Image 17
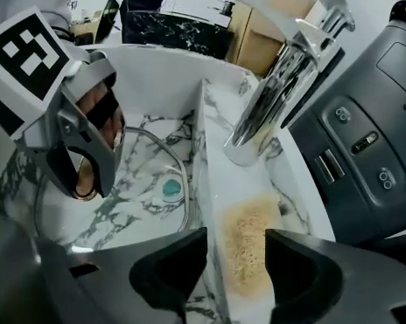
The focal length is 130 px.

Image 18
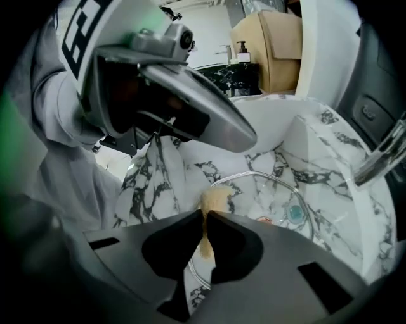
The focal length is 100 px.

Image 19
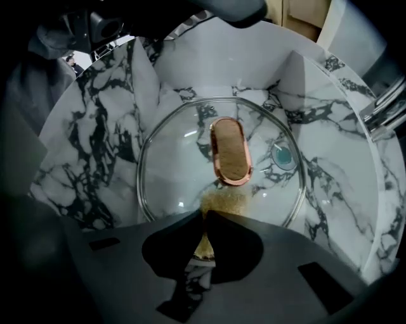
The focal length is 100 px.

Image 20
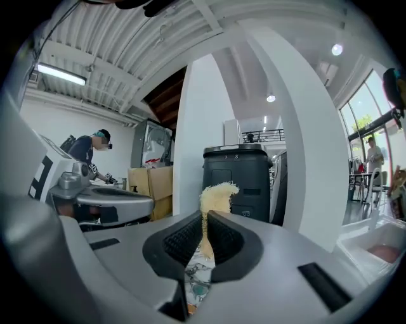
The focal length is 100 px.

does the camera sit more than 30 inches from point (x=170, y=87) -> yep
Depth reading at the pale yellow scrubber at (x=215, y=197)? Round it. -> roughly 5 inches
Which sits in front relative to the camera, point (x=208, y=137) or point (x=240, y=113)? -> point (x=208, y=137)
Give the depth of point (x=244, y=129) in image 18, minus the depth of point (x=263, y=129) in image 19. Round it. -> -3 inches
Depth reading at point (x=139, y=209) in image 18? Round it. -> roughly 4 inches
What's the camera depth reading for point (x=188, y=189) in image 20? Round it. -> roughly 35 inches
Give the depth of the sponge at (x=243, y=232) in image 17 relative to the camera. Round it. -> roughly 4 inches
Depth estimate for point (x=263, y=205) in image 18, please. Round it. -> roughly 8 inches
